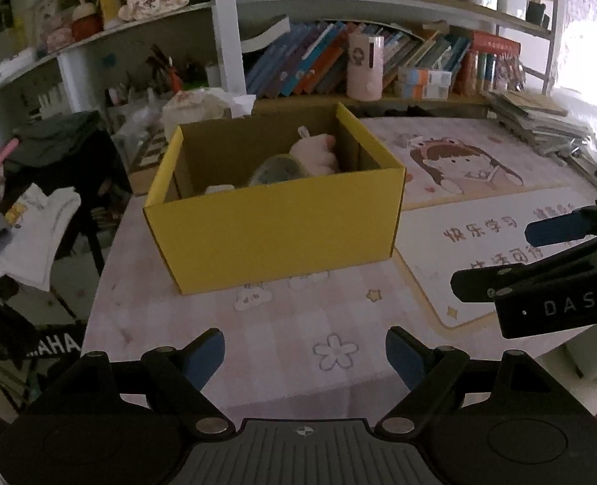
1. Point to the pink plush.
[314, 154]
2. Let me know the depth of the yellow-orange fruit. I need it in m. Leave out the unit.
no yellow-orange fruit in view
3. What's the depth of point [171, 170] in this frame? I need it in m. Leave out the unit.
0.336
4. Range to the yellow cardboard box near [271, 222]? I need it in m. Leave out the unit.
0.286
